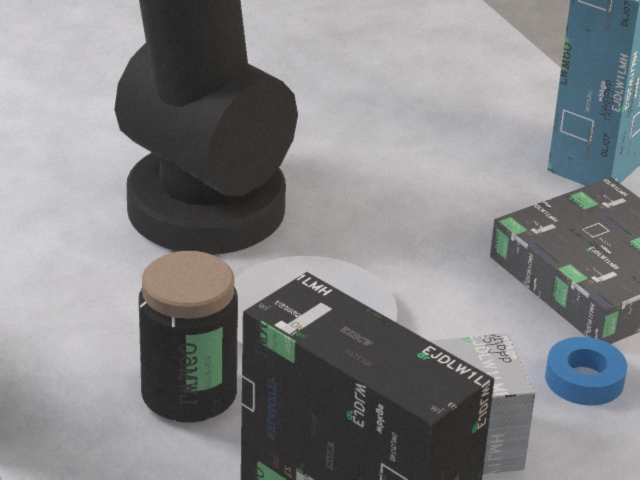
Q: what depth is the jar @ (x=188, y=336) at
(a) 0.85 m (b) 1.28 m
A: b
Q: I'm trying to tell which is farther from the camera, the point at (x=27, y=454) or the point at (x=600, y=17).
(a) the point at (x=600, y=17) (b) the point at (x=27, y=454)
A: a
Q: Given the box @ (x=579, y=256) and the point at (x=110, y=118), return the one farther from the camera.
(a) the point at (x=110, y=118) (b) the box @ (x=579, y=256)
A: a
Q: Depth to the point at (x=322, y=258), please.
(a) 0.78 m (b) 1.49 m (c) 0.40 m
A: b
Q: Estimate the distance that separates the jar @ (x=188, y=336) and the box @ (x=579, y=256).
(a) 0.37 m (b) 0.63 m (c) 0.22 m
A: a
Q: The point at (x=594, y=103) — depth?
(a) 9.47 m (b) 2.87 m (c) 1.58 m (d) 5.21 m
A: c
